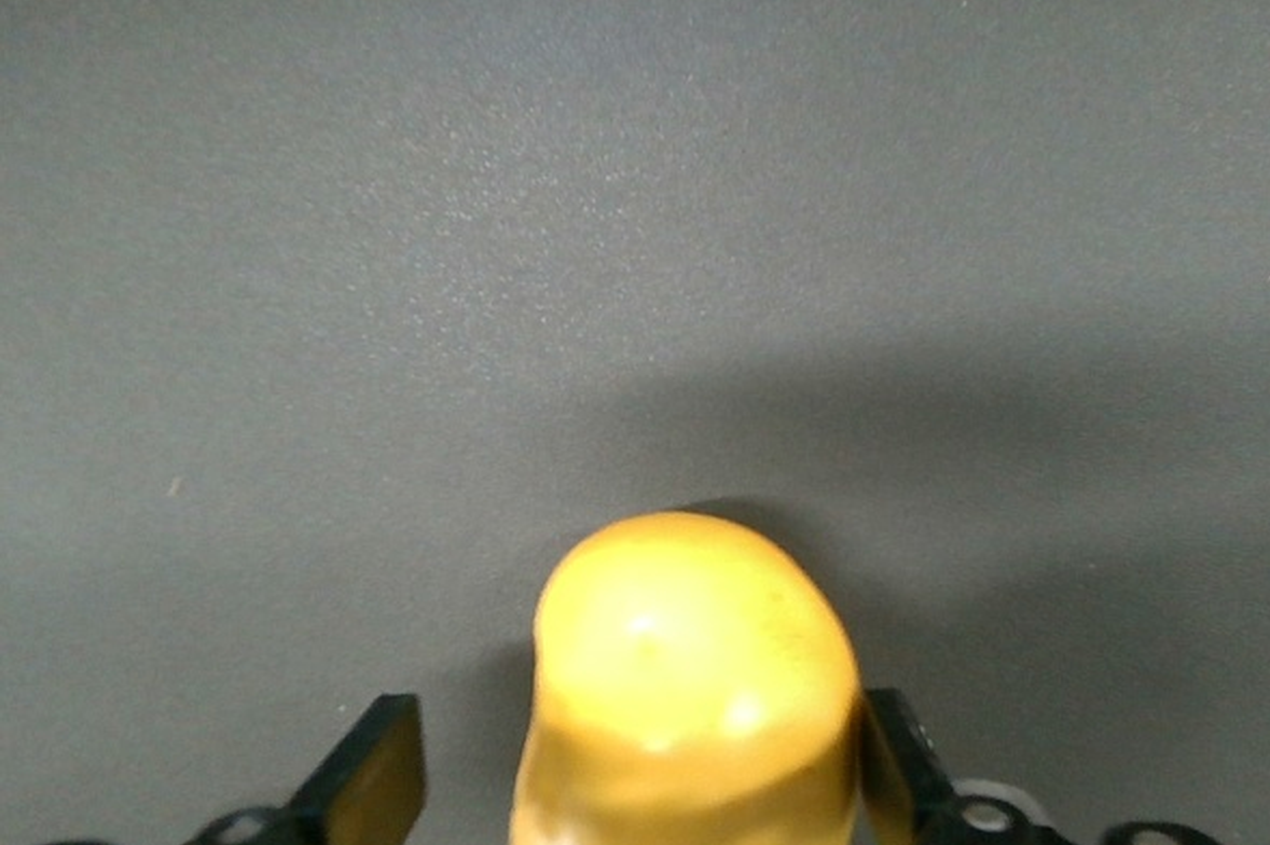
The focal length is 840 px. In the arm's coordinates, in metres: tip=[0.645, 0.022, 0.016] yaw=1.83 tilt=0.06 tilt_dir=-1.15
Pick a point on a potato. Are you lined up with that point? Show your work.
Potato: at (680, 708)
Going straight down, the gripper lands at: (644, 754)
Error right in the image ≈ 0.011 m
Error up in the image ≈ 0.024 m
Image right, in the arm's axes = (cos(yaw), sin(yaw)) = (cos(1.83), sin(1.83)) = (-0.256, 0.967)
Image up, in the arm's axes = (-sin(yaw), cos(yaw)) = (-0.967, -0.256)
Move = error right × image right + error up × image up = 0.011 × (-0.256, 0.967) + 0.024 × (-0.967, -0.256) = (-0.026, 0.004) m
Goal = tip + move = (0.645, 0.022) + (-0.026, 0.004) = (0.619, 0.026) m
Length of the move = √((-0.026)² + 0.004²) = 0.026 m
Lined up (within 0.02 m)? 0.026 ≥ 0.02, so no
